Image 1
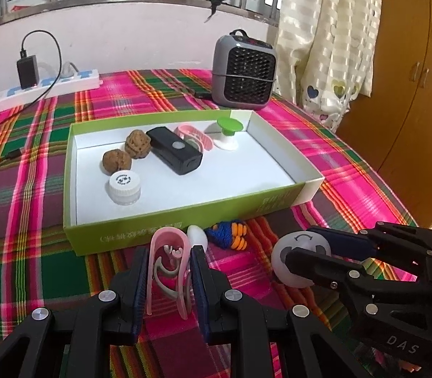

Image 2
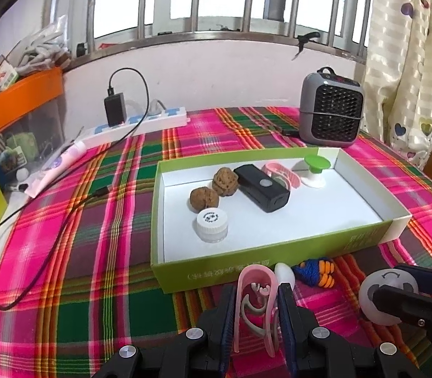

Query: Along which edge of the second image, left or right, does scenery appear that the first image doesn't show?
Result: left
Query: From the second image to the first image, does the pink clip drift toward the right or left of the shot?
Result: left
